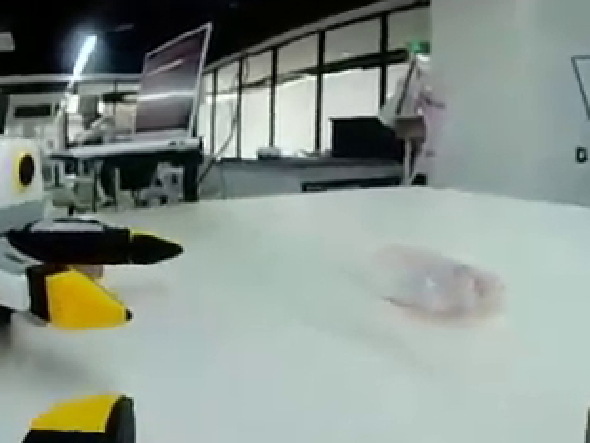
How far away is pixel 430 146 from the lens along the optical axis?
10.511 feet

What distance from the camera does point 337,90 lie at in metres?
4.993

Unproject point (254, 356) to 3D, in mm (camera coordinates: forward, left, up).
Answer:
(237, 26, -82)

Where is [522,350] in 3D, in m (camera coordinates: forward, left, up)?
(0.219, -0.143, -0.084)

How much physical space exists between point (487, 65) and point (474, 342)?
3225 millimetres

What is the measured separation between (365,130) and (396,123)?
3.393 feet

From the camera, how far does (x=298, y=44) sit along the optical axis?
5.183m

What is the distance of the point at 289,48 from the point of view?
528.3 cm

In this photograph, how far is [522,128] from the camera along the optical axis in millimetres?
2674

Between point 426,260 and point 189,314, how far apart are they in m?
0.206

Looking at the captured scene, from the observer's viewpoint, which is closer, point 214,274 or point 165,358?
point 165,358

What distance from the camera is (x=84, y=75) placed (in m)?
4.827

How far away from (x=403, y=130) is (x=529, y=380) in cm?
314.6

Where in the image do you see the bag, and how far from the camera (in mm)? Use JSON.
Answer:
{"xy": [440, 283], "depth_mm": 313}

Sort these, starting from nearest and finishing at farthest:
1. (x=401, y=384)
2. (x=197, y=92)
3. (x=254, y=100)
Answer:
(x=401, y=384), (x=197, y=92), (x=254, y=100)

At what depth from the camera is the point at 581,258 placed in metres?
0.413

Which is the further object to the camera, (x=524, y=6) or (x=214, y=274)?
(x=524, y=6)

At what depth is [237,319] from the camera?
0.954ft
